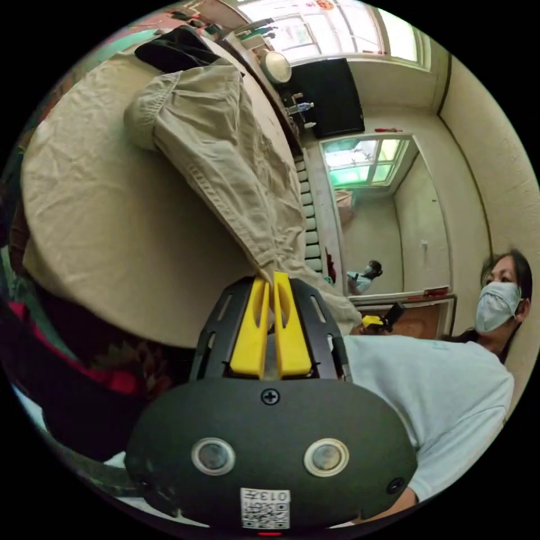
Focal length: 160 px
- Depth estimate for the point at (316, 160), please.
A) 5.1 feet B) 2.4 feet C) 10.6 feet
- A)
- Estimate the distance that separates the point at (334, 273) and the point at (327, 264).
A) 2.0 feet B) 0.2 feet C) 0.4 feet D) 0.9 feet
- C)
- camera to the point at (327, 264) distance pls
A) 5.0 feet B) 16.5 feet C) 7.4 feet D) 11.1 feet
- A)
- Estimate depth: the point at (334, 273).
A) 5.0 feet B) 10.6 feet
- A)
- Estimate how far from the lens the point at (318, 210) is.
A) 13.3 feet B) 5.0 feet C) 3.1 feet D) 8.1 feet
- B)
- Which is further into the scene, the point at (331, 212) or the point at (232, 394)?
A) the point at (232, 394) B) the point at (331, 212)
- B)
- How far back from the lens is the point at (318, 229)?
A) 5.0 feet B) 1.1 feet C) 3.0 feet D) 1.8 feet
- A)
